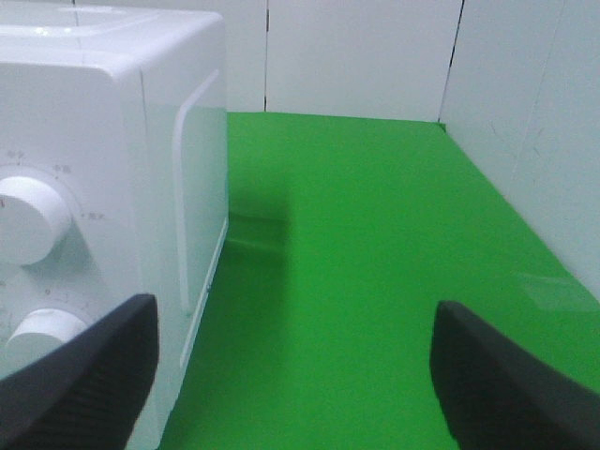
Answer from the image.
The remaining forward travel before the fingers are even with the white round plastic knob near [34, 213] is 9 cm.
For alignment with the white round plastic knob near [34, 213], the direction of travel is left.
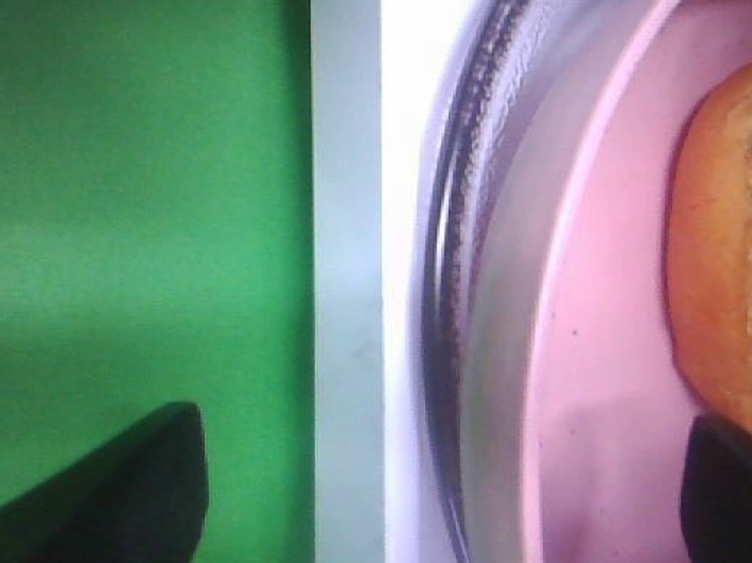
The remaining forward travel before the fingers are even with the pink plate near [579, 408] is 3 cm.
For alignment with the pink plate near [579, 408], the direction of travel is right.
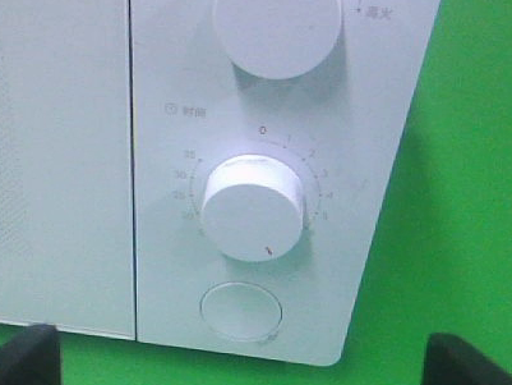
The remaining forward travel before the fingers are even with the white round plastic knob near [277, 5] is 8 cm.
